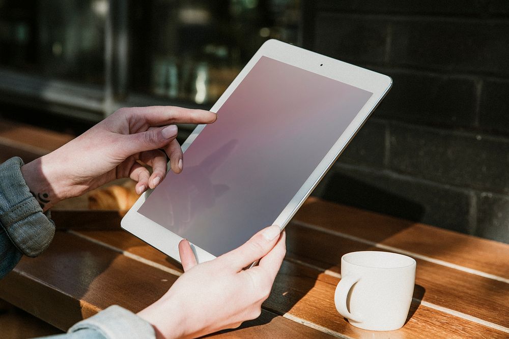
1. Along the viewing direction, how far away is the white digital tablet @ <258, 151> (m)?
Maybe 0.911 m.
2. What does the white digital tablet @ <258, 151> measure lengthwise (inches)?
Estimated 10.5 in.
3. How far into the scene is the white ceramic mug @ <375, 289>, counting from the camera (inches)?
31.3 in, roughly.
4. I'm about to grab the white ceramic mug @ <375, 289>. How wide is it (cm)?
I'd put it at 7.0 cm.
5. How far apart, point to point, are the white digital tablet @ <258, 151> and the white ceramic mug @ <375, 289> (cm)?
Straight line: 19.5 cm.
